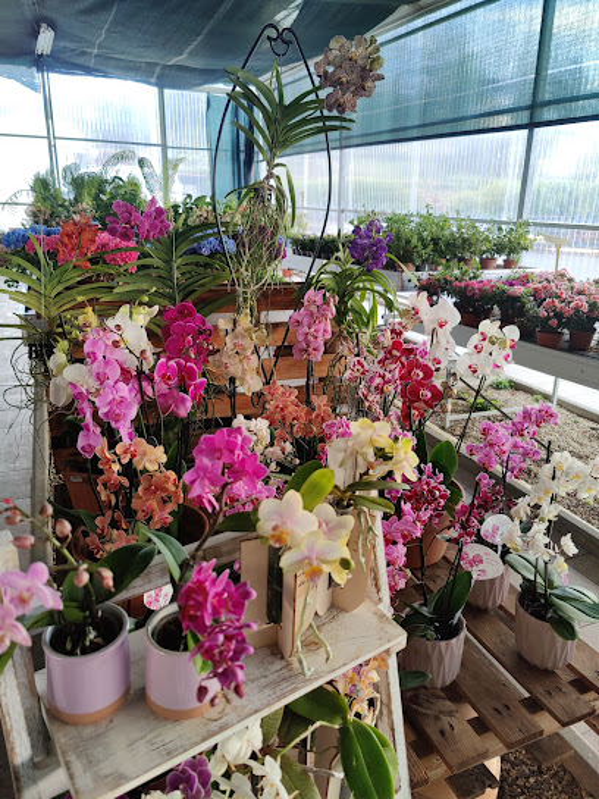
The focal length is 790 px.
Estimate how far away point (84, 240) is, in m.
2.055
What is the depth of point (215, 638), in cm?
95.7
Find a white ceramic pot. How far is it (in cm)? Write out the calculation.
Pixel: (436, 657)
Endpoints: (401, 667), (463, 648)
Size in pixels = √((463 - 401)² + (667 - 648)²) = 65 px
Real size ≈ 13.8 cm
Depth = focal length · real size / size in pixels = 790 · 13.8 / 65 = 167.7 cm
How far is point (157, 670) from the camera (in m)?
1.075
